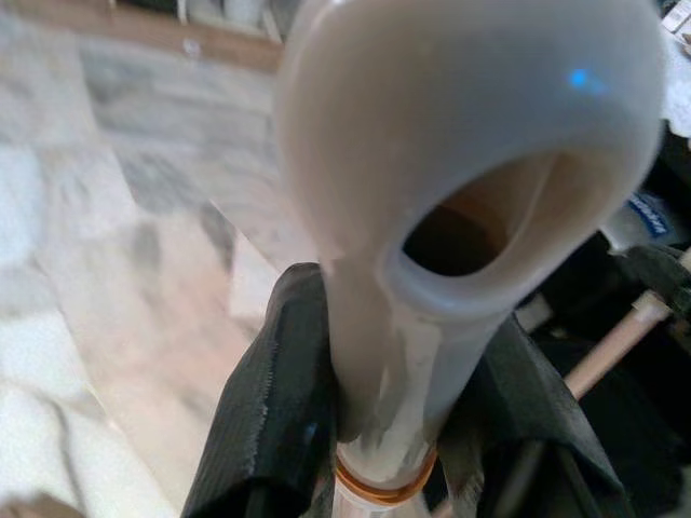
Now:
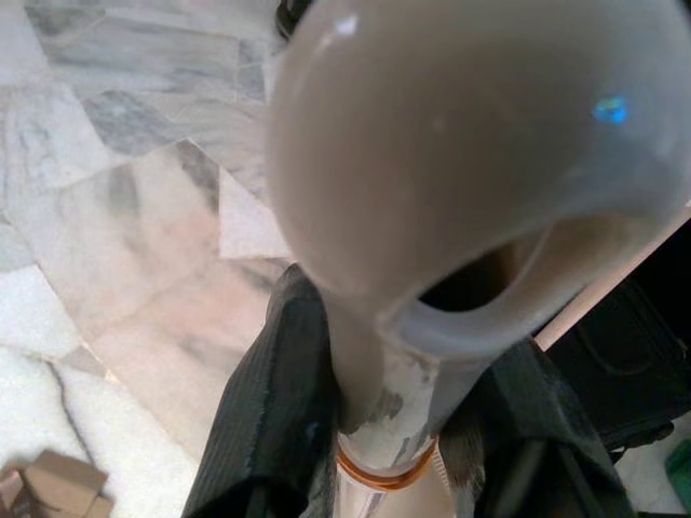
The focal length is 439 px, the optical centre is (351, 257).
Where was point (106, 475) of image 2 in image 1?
out of view
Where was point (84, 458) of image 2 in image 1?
[76, 504]
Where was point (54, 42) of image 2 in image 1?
[104, 110]
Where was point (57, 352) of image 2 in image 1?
[66, 395]
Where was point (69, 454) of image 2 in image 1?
[62, 499]
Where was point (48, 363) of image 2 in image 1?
[55, 405]
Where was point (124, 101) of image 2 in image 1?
[158, 165]
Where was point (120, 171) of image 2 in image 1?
[146, 228]
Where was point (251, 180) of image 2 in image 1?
[264, 243]
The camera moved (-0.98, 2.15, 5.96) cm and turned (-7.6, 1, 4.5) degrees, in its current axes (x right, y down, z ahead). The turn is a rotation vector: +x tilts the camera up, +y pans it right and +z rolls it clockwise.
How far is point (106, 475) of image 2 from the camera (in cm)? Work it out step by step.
Same point in image 1: out of view, so can't triangulate
Depth ≈ 65.8 cm
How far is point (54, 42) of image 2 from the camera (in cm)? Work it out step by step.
Same point in image 1: (104, 110)
Lens distortion: small
With the camera's turn undone = (104, 110) rotated by (7.6, -1, -4.5) degrees = (66, 62)
Parallax in y = 62 - 42 = 20 px
Pixels from centre = 62 - 257 = -195 px
Depth = (focal length · move down - pixels from centre · move ahead) / parallax = (439 · 2.15 - (-195) · 5.96) / 20 = (943.85 - (-1162.2)) / 20 = 2106.05 / 20 = 105.3 cm
